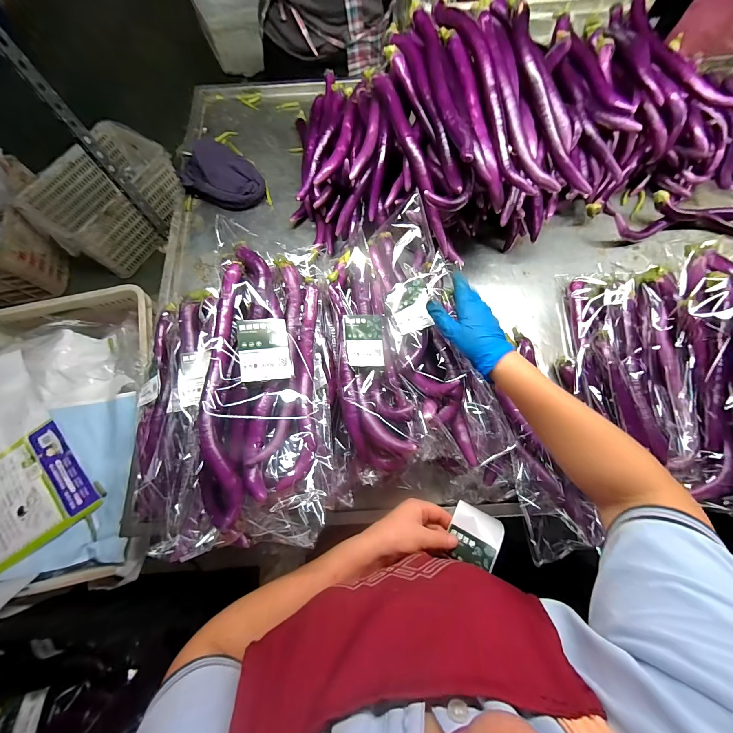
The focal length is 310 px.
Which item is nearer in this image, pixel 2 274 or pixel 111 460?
pixel 111 460

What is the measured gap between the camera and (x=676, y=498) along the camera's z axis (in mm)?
293

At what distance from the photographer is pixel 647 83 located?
1.850 ft

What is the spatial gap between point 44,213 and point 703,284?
7.395ft

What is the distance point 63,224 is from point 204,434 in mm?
1890

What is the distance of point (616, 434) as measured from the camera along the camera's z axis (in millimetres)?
325

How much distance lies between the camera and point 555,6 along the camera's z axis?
2.544 ft

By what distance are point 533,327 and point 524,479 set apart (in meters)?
0.32

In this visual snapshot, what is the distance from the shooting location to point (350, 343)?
1.510 ft

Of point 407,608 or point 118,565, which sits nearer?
point 407,608

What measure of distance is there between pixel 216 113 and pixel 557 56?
0.78 meters

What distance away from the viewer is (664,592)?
220mm

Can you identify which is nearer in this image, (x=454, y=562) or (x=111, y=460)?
(x=454, y=562)

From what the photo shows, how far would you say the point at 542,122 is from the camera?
21.05 inches

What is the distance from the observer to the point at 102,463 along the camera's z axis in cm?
62.9

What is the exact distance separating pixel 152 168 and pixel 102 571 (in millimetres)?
1636

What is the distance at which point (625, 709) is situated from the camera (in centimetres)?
17.8

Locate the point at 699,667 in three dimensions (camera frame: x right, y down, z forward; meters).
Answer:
(0.190, 0.173, 0.179)

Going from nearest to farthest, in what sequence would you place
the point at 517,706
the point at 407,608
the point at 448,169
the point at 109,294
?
the point at 517,706 < the point at 407,608 < the point at 448,169 < the point at 109,294

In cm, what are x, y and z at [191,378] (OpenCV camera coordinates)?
(-24.6, 1.7, 43.9)

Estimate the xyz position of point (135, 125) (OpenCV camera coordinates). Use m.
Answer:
(-1.288, -1.345, 1.740)

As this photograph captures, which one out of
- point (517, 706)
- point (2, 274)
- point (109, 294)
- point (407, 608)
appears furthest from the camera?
point (2, 274)

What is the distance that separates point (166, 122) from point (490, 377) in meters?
2.34
